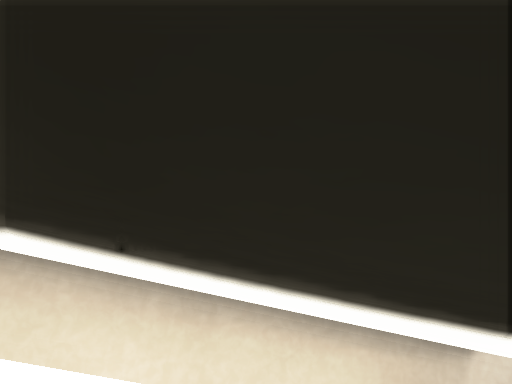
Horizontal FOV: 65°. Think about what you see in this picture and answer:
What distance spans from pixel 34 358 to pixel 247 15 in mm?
1863

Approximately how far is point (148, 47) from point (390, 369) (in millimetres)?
2050

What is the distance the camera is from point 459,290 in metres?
0.381

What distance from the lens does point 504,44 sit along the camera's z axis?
6.9cm

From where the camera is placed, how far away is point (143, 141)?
15.6 centimetres

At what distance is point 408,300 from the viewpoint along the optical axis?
603 millimetres

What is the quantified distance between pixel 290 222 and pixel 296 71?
16.1 centimetres

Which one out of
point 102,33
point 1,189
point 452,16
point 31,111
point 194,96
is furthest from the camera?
point 1,189

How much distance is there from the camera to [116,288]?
5.552 ft

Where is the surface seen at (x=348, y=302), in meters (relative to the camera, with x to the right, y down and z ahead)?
(0.236, 0.281, 1.024)

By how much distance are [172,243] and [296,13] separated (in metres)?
0.460

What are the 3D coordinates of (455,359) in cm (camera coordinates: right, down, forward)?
(95.1, 79.9, 191.8)

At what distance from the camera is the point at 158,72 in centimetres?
10.3

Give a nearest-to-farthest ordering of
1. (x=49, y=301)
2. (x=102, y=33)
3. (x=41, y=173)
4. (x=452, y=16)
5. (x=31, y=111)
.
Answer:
(x=452, y=16)
(x=102, y=33)
(x=31, y=111)
(x=41, y=173)
(x=49, y=301)

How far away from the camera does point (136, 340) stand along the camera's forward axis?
5.455 ft

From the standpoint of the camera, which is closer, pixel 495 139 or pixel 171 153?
pixel 495 139

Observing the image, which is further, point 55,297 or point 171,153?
point 55,297

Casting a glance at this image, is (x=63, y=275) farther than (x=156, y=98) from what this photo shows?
Yes

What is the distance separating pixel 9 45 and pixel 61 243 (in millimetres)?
1156

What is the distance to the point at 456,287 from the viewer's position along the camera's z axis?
1.200ft

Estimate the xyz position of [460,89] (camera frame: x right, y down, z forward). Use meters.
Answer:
(0.043, -0.021, 0.084)

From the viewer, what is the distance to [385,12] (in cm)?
6.8
